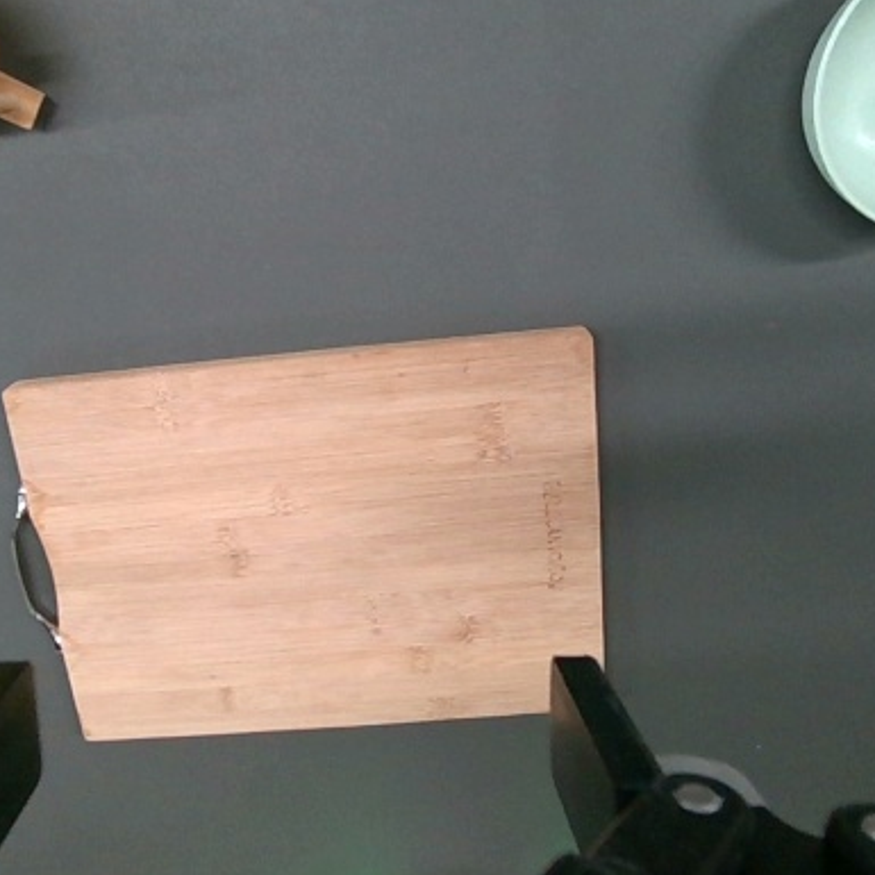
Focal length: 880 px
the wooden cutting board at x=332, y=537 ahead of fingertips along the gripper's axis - 347 mm
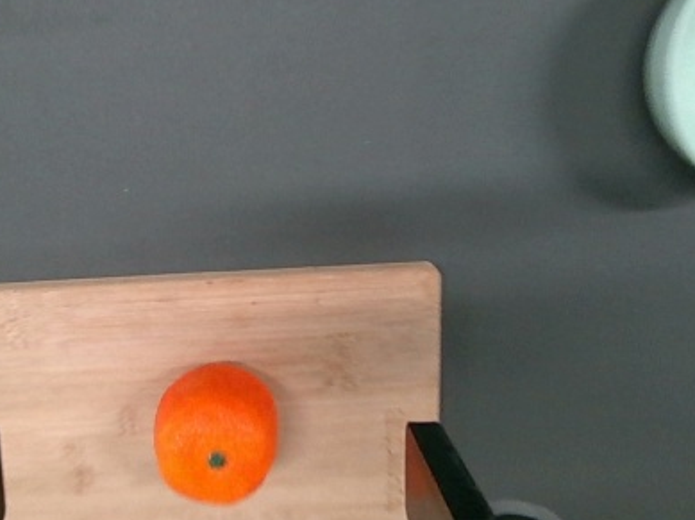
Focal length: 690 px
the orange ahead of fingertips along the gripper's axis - 178 mm
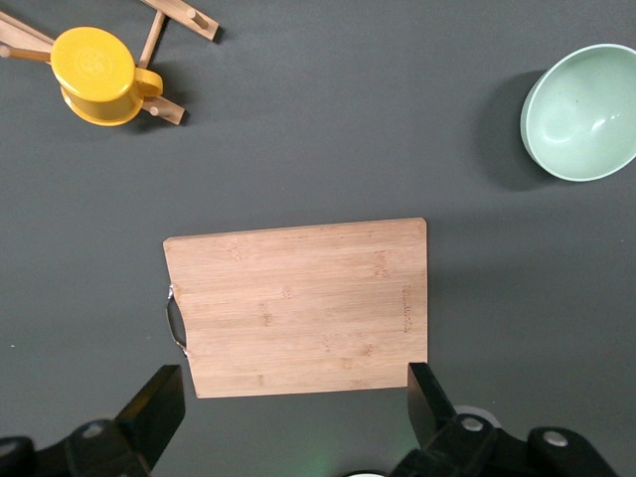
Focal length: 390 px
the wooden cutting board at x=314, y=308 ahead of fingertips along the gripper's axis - 341 mm
